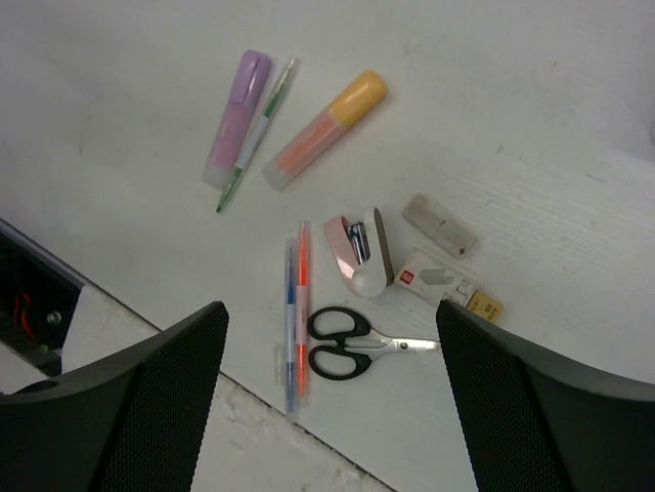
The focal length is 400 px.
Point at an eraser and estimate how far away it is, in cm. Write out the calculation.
Location: (424, 212)
Opposite edges: (411, 201), (469, 248)
Apparent size = sqrt((469 - 411)^2 + (248 - 201)^2) = 75 px
Real size ≈ 5.3 cm
Depth = focal length * real size / apparent size = 400 * 5.3 / 75 = 28.3 cm
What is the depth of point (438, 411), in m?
0.302
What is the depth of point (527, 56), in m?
0.276
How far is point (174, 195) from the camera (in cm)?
37.3
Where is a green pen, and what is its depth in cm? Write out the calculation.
Location: (280, 87)
Opposite edges: (217, 210), (296, 58)
Apparent size = sqrt((296 - 217)^2 + (210 - 58)^2) = 171 px
Real size ≈ 14.4 cm
Depth = focal length * real size / apparent size = 400 * 14.4 / 171 = 33.7 cm
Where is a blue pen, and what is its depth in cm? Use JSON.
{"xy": [290, 253], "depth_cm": 33.5}
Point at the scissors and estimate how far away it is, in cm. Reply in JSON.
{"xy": [374, 343], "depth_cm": 31.5}
